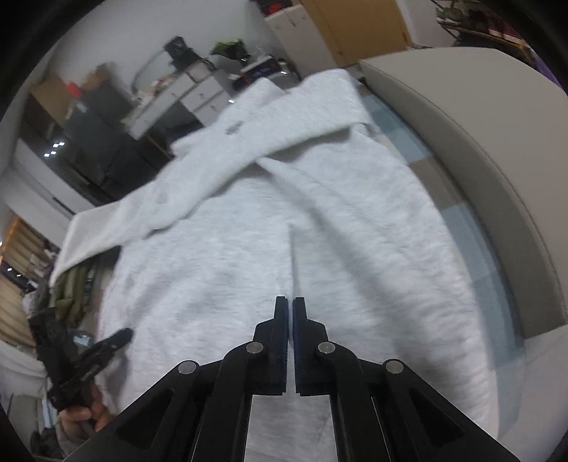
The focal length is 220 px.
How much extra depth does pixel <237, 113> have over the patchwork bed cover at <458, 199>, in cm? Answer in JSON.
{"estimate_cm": 22.7}
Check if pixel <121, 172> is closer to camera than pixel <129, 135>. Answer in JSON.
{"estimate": false}
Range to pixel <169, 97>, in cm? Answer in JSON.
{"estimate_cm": 117.4}
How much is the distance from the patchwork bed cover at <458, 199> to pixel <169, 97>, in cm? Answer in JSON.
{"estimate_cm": 182.8}
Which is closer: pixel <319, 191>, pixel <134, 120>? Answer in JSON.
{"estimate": "pixel <319, 191>"}
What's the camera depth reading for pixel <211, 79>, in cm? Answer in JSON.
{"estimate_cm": 114.9}
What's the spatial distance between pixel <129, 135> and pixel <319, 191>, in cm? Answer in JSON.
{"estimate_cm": 212.1}
